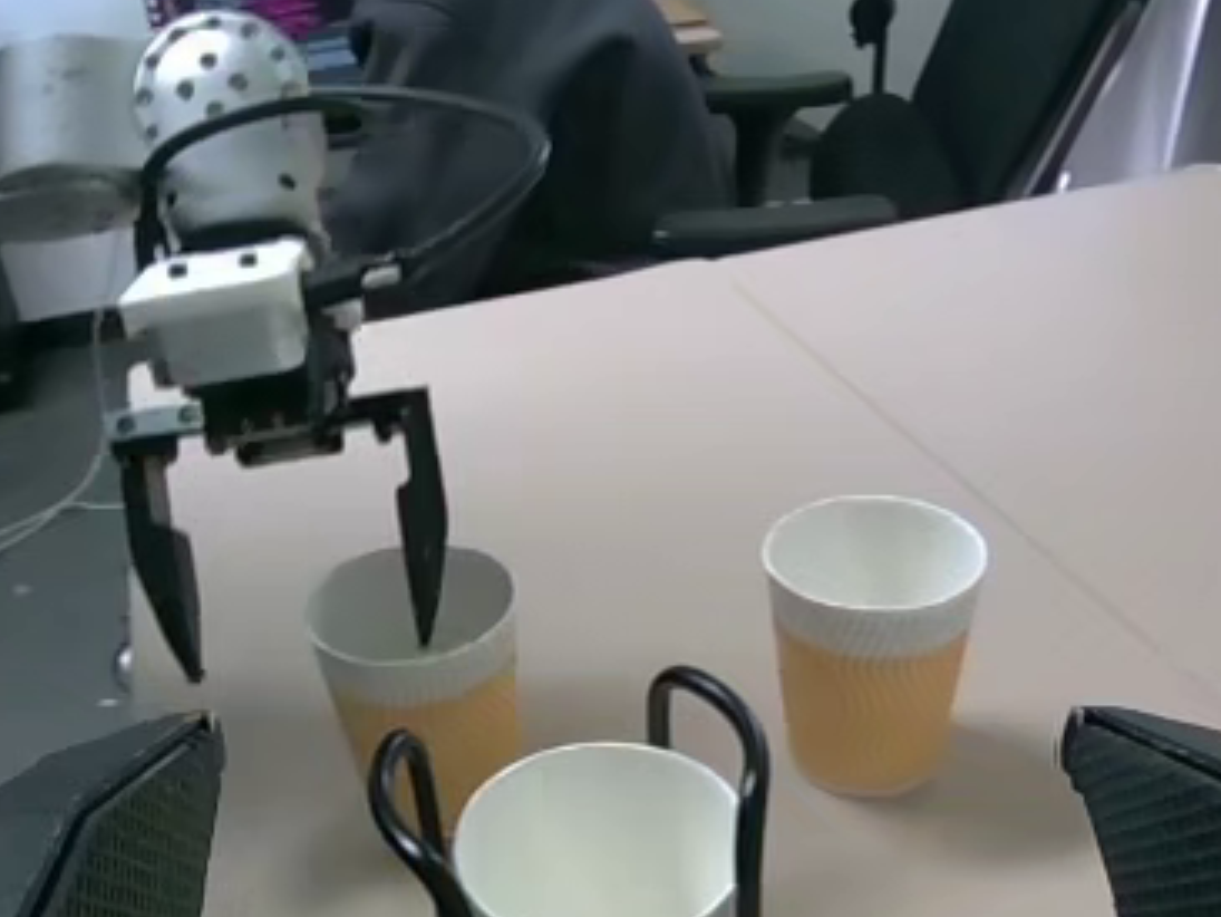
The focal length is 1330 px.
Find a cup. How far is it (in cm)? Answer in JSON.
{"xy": [874, 580], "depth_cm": 46.2}
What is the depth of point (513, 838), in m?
0.341
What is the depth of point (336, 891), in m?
0.447
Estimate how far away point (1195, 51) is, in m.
1.128
